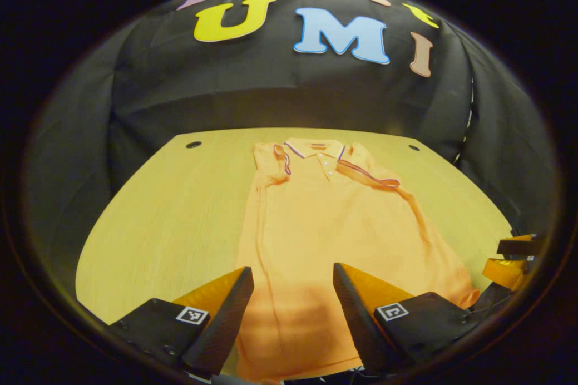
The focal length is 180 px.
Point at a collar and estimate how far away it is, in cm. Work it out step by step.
Location: (302, 146)
Opposite edges: (289, 147), (343, 149)
Span in the image = √((343 - 289)² + (149 - 147)²) = 54 px
Physical span ≈ 16.1 cm
Depth = focal length · physical span / span in the image = 180 · 16.1 / 54 = 53.7 cm
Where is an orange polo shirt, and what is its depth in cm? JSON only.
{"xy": [331, 213], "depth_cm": 29.4}
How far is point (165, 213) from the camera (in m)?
0.270
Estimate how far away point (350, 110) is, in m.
0.642
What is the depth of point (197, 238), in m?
0.235
